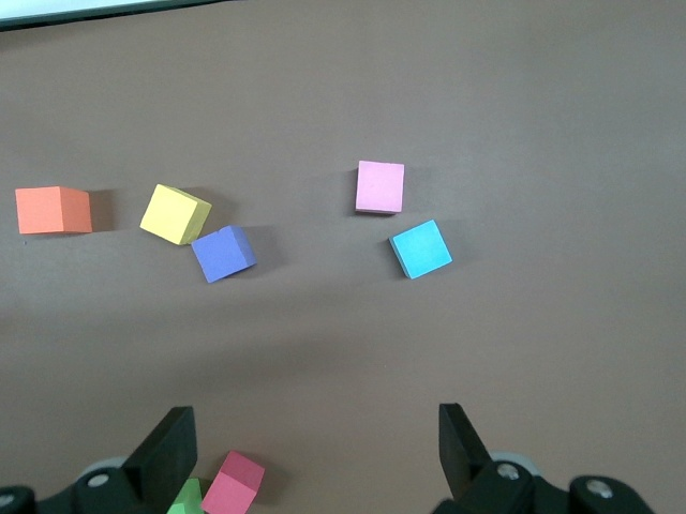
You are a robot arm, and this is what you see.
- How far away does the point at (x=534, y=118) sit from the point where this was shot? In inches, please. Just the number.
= 23.1
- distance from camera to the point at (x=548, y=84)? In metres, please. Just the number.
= 0.583
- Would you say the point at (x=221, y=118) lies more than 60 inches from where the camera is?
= nope
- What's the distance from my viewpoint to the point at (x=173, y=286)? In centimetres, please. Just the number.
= 60.8
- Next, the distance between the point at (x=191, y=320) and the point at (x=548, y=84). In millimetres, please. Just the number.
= 617
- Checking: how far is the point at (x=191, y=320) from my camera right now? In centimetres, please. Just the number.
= 60.9
